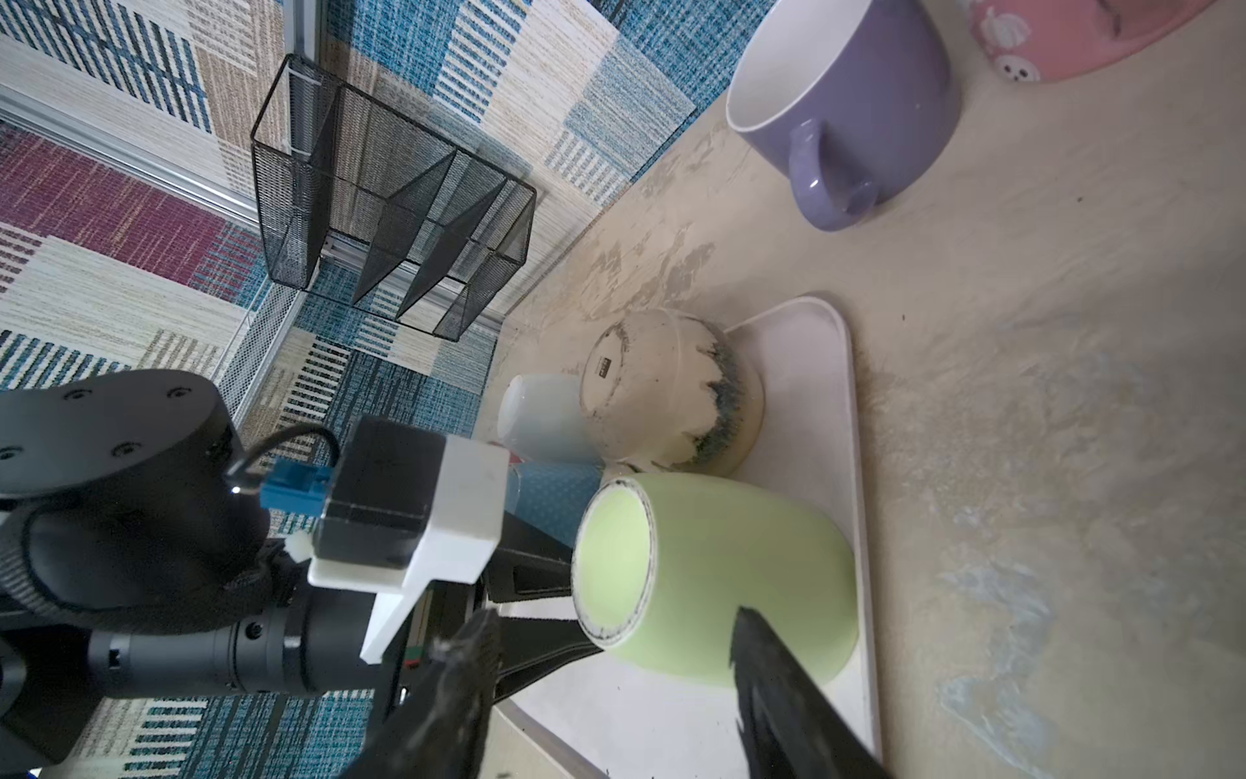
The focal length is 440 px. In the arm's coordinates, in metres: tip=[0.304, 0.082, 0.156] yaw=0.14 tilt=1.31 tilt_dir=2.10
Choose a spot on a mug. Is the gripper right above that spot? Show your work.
Mug: at (727, 580)
Spot straight below the gripper: (943, 682)
Error right in the image ≈ -0.030 m
Error up in the image ≈ 0.029 m
Image right, in the arm's axes = (cos(yaw), sin(yaw)) = (cos(0.14), sin(0.14)) = (0.990, 0.140)
Image up, in the arm's axes = (-sin(yaw), cos(yaw)) = (-0.140, 0.990)
Move = error right * image right + error up * image up = -0.030 * (0.990, 0.140) + 0.029 * (-0.140, 0.990) = (-0.034, 0.025) m
Target = tip + move = (0.304, 0.082) + (-0.034, 0.025) = (0.270, 0.107) m
Distance to move = sqrt((-0.034)^2 + 0.025^2) = 0.042 m
Lined up (within 0.02 m)? 0.042 >= 0.02, so no
